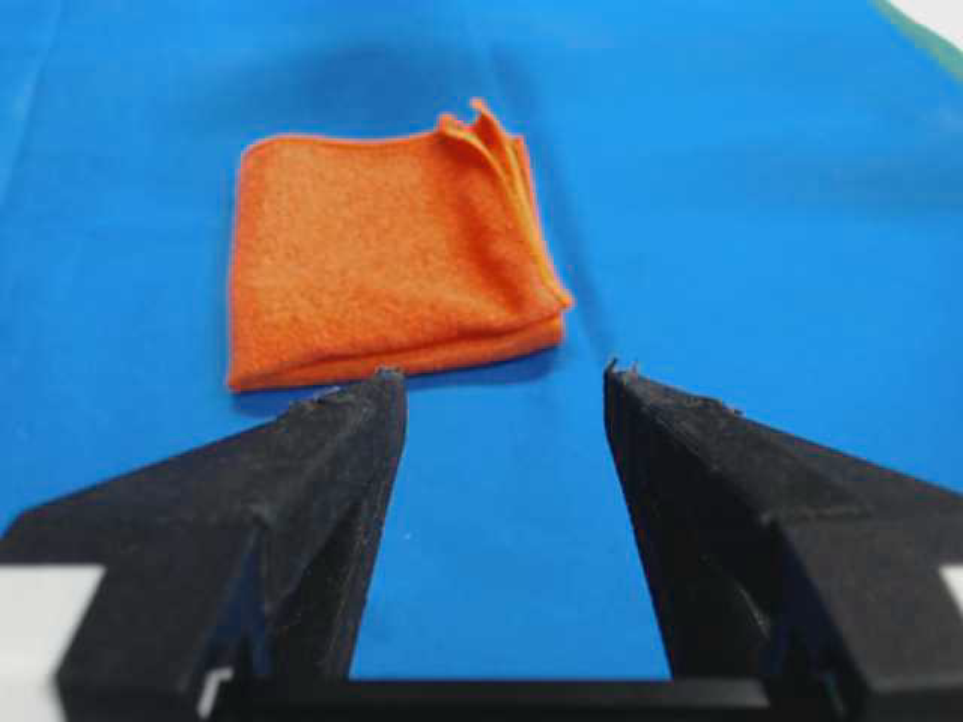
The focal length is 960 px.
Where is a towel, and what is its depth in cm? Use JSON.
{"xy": [396, 251], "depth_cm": 42.0}
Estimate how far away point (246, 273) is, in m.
0.411
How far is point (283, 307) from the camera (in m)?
0.396
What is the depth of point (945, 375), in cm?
37.8
